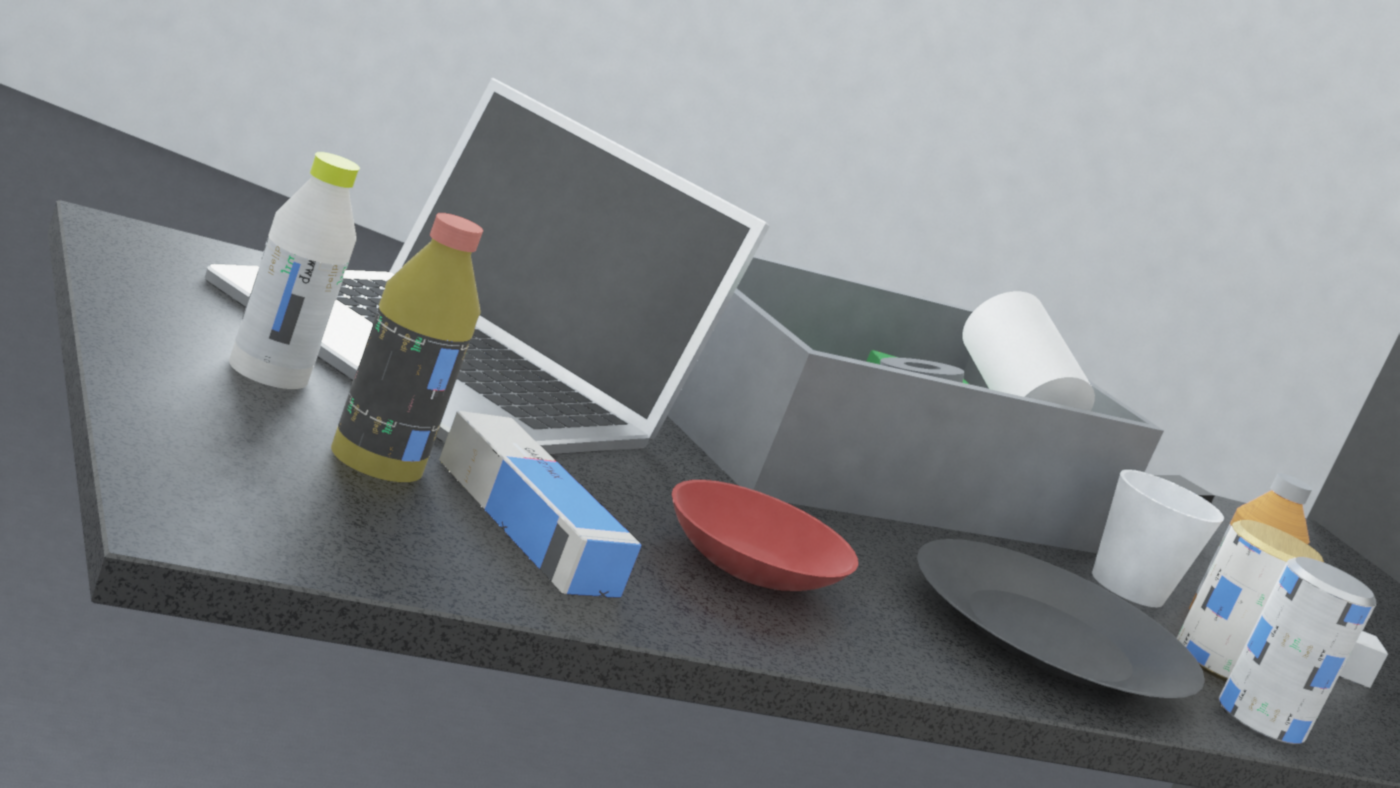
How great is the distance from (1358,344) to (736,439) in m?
3.269

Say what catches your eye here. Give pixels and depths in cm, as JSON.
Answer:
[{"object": "bottle", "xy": [412, 357], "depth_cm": 118.0}, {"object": "plate", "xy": [1060, 620], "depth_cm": 142.5}]

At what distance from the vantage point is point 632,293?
4.853ft

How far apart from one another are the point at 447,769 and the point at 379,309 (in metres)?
1.250

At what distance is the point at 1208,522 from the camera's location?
4.997ft

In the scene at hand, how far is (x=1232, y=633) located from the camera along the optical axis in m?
1.435

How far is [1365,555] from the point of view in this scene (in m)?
1.995

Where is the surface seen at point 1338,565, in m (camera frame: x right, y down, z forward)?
(0.642, 0.172, 1.921)

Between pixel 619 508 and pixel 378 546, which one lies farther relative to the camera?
pixel 619 508

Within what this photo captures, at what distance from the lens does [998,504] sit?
1.563 metres

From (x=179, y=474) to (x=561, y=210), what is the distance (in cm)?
50.6

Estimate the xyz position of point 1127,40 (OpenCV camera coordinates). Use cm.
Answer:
(95.2, -78.7, 425.5)

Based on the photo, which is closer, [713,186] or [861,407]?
[861,407]

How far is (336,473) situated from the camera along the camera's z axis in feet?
3.891

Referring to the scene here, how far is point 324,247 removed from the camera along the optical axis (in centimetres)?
126.0

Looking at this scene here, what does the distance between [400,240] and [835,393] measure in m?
3.215

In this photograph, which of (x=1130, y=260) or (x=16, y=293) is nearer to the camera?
(x=16, y=293)

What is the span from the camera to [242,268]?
4.793 feet
